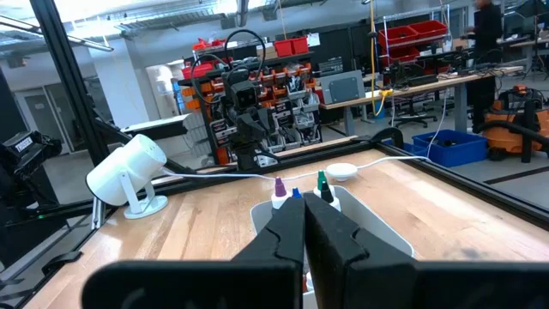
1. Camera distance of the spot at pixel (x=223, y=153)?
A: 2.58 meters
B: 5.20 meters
A
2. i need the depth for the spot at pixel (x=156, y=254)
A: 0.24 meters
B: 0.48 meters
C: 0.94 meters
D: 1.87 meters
B
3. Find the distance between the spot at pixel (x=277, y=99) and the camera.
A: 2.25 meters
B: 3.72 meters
A
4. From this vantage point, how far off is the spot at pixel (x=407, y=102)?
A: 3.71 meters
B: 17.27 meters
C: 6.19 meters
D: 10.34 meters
A
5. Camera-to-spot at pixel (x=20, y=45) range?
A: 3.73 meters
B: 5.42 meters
A
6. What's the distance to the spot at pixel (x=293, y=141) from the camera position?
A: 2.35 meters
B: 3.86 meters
A
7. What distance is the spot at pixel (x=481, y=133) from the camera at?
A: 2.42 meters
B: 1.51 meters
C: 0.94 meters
A
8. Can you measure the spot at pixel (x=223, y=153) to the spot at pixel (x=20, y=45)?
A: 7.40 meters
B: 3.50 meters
B
